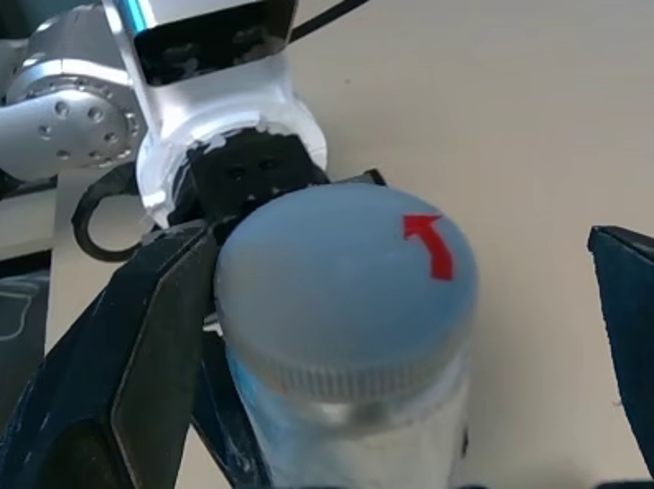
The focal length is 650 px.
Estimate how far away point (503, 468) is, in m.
0.287
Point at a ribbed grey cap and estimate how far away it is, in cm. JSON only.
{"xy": [340, 310], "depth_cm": 11.8}
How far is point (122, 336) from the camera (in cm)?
8.7
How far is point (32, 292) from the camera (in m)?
1.224
